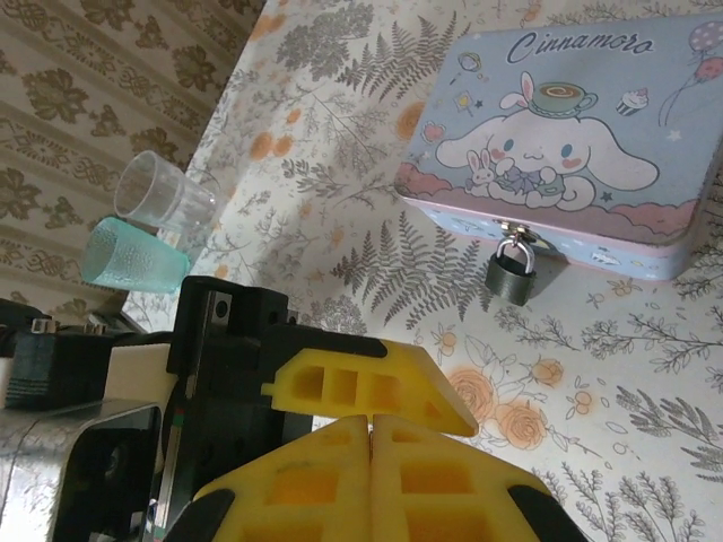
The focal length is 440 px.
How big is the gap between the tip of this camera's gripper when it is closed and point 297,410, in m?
0.046

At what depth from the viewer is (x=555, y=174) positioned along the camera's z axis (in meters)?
0.245

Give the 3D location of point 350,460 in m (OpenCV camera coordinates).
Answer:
(-0.002, 0.031, 0.072)

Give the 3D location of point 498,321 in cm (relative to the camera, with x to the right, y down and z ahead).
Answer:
(9.5, 3.6, 31.4)

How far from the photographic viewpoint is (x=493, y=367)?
30.6 cm

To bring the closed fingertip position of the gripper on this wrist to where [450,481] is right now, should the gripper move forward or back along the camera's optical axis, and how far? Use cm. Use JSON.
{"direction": "back", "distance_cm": 2.1}

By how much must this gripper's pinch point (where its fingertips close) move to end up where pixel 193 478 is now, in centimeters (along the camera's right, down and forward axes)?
(-5.4, 2.8, 4.1)

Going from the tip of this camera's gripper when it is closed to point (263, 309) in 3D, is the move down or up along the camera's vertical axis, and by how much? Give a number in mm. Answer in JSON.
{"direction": "up", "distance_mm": 20}

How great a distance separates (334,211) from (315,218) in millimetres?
25

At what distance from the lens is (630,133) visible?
0.747 feet

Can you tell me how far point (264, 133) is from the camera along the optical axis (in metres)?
0.544

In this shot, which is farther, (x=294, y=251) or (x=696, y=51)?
(x=294, y=251)

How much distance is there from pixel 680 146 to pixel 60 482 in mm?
269

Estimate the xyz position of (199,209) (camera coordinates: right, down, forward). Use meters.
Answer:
(-0.205, -0.076, 0.546)

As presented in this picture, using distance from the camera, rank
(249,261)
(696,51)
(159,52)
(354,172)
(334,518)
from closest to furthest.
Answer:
(334,518) → (696,51) → (354,172) → (249,261) → (159,52)

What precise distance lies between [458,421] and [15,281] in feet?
2.194

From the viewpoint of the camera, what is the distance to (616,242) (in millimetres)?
220

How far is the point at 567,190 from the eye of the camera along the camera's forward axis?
9.38 inches

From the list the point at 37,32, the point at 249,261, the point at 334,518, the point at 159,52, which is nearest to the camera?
the point at 334,518

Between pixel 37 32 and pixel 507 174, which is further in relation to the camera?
pixel 37 32

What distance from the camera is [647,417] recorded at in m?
0.249

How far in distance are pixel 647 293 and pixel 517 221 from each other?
9.7 cm

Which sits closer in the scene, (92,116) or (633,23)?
(633,23)

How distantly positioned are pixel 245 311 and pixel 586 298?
223mm

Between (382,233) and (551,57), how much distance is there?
189 mm

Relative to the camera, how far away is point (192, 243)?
22.12 inches

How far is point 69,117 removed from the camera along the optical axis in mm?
576
